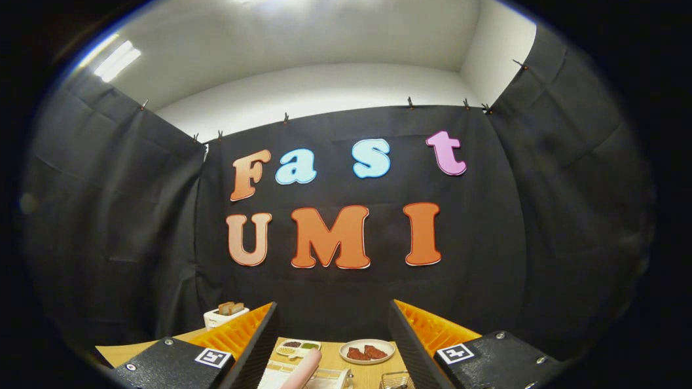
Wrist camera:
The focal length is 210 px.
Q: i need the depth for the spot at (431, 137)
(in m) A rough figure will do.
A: Close to 0.99 m.
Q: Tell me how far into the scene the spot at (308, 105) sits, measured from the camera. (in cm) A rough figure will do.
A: Approximately 148 cm.
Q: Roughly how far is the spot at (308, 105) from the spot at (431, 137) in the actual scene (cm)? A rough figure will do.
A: They're about 96 cm apart.
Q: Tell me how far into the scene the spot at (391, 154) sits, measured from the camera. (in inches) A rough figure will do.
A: 38 in or so.
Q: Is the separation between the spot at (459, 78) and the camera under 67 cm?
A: No
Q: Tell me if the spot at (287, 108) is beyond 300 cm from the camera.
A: No
